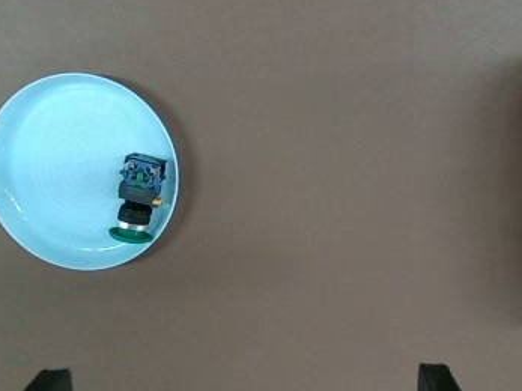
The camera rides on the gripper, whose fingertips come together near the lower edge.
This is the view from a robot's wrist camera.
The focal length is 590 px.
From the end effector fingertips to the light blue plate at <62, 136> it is 439 millimeters.
